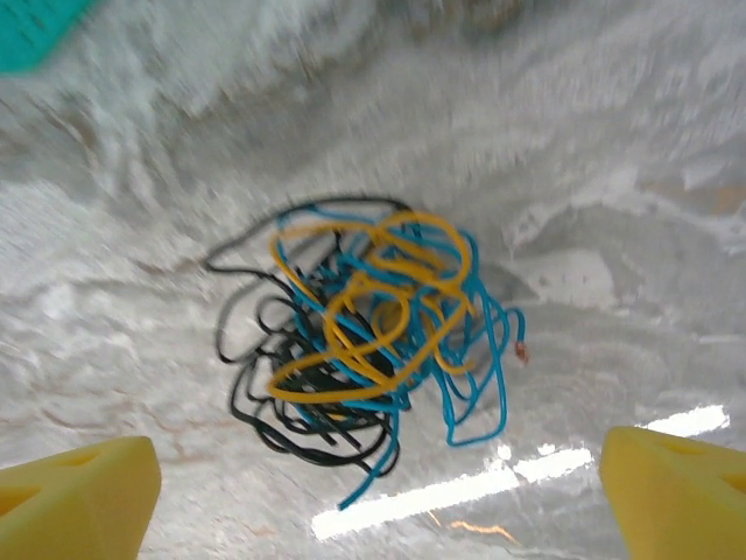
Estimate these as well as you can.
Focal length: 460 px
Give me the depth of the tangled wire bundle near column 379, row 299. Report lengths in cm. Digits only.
16.8
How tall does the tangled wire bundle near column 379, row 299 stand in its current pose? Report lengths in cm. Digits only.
2.5
